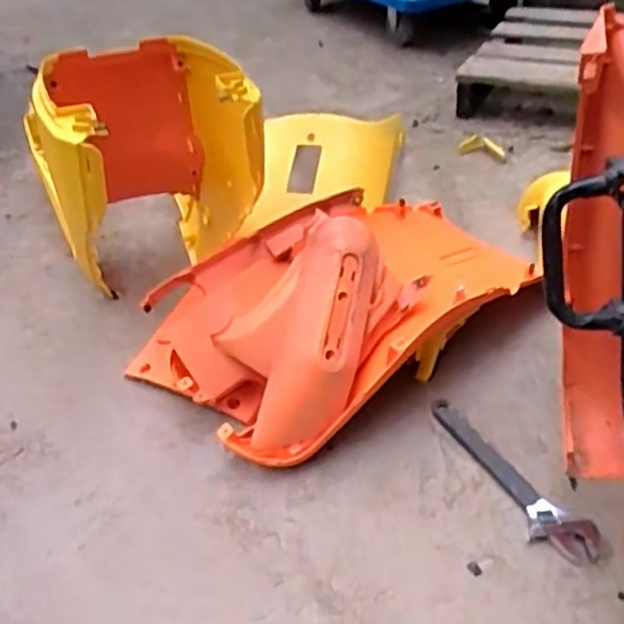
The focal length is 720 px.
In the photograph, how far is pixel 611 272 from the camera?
0.791m

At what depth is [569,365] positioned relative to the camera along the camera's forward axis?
0.821m

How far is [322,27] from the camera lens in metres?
2.386

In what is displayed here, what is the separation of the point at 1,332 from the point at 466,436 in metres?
0.822

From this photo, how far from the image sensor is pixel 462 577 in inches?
32.09

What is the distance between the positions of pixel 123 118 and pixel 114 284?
344 mm

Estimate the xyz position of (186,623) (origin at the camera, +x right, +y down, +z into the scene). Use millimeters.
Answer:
(-140, 346, 794)

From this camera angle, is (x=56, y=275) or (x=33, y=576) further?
(x=56, y=275)

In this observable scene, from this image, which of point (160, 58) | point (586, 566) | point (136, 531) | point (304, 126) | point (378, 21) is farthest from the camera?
point (378, 21)

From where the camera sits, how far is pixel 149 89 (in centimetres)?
114.6

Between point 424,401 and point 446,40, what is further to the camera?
point 446,40

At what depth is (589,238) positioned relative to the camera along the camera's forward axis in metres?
0.771

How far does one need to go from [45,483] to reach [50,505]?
3.5 cm

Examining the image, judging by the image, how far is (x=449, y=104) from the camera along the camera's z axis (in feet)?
6.451

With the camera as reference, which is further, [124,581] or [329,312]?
[329,312]

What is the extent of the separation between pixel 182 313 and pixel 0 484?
34.1 cm

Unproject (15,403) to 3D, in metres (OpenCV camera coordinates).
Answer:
(-0.437, 0.135, 1.054)

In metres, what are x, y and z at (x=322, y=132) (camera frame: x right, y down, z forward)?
(0.019, -0.330, 1.324)

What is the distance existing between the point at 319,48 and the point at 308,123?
3.496 ft

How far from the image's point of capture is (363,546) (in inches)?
33.74

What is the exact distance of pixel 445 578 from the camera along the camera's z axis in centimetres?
81.6

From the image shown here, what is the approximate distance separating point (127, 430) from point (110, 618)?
31.9 centimetres

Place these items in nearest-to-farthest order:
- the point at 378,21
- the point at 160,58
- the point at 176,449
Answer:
the point at 176,449 → the point at 160,58 → the point at 378,21
